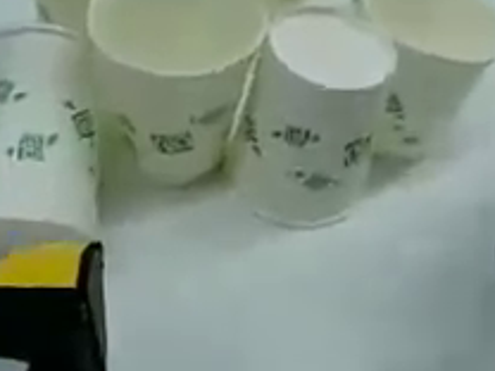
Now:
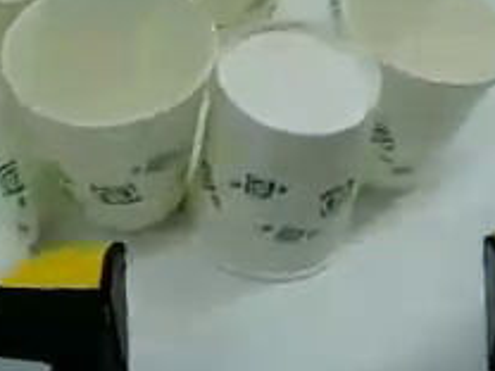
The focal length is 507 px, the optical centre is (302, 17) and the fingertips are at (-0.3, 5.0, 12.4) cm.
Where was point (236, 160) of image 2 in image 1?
[278, 113]
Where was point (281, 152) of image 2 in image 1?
[314, 107]
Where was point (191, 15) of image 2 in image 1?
out of view
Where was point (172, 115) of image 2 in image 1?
[228, 74]
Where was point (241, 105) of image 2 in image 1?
[287, 64]
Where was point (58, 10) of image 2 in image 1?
out of view
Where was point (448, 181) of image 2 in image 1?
[453, 151]
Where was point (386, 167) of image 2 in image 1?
[397, 136]
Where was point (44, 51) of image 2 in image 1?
[122, 17]
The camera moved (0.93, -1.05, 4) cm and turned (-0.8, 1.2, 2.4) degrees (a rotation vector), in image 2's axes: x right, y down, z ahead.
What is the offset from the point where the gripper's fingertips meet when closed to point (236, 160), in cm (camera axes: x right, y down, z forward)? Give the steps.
Match in image 1: (278, 113)
Lens distortion: too large to triangulate
Depth by eye ≈ 15.6 cm
Right of the camera = (x - centre x) · depth / focal length = (236 - 302) · 15.6 / 507 = -2.0 cm
Down from the camera = (y - centre y) · depth / focal length = (160 - 17) · 15.6 / 507 = 4.4 cm
Offset = (right, down, depth) - fingertips = (-2.0, 4.4, 15.6) - (-0.3, 5.0, 12.4) = (-1.7, -0.6, 3.2) cm
Between the fingers? no
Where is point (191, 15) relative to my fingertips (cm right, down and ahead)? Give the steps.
Match in image 1: out of view, so can't triangulate
Depth by eye ≈ 18.4 cm
Right of the camera = (x - centre x) · depth / focal length = (191 - 302) · 18.4 / 507 = -4.0 cm
Down from the camera = (y - centre y) · depth / focal length = (15 - 17) · 18.4 / 507 = -0.1 cm
Offset = (right, down, depth) - fingertips = (-4.0, -0.1, 18.4) - (-0.3, 5.0, 12.4) = (-3.7, -5.1, 6.0) cm
Between the fingers? no
